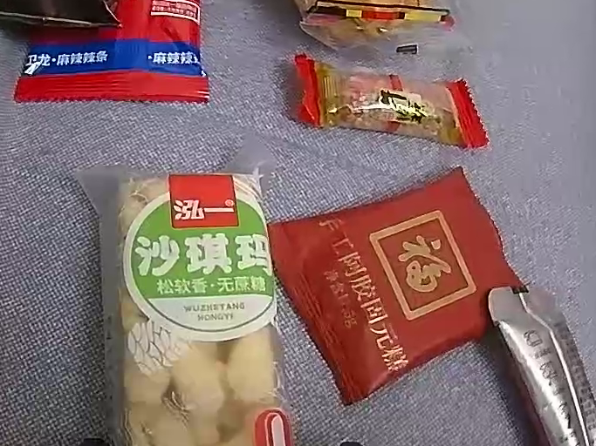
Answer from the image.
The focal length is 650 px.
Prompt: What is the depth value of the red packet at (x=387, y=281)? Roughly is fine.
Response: 19 centimetres

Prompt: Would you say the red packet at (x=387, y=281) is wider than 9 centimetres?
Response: No

